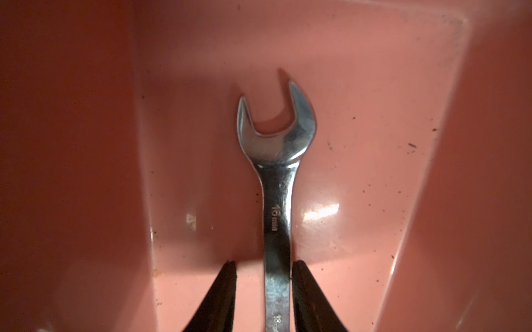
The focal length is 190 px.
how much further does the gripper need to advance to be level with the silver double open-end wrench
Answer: 1.2 centimeters
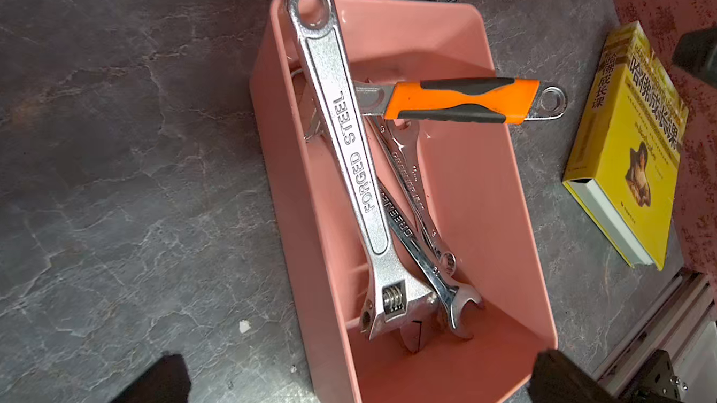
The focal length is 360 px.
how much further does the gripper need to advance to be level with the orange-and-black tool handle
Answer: 16.7 centimeters
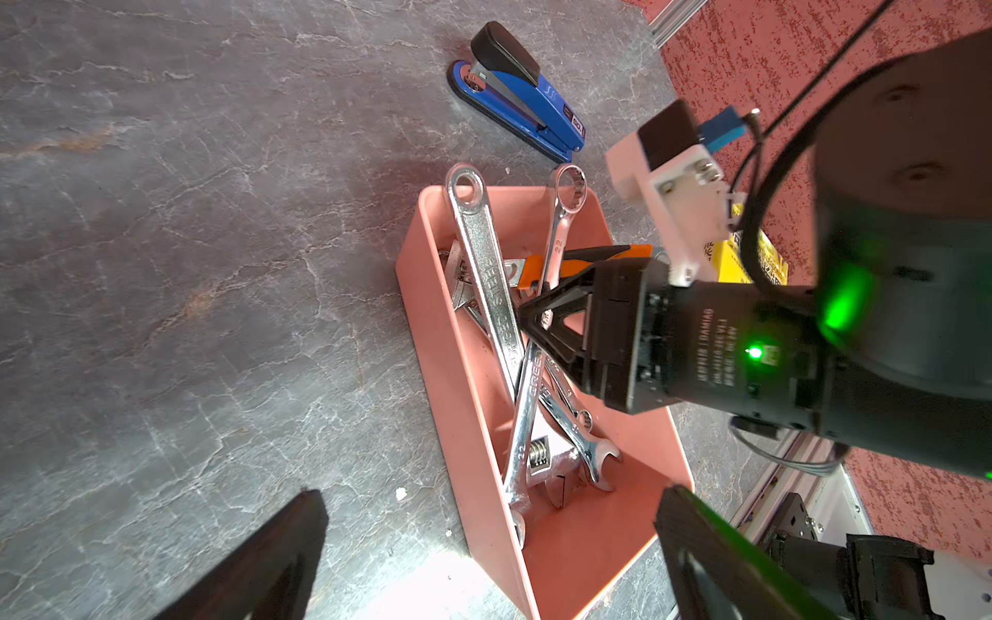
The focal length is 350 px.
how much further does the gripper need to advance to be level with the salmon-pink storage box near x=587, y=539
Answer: 8.2 centimeters
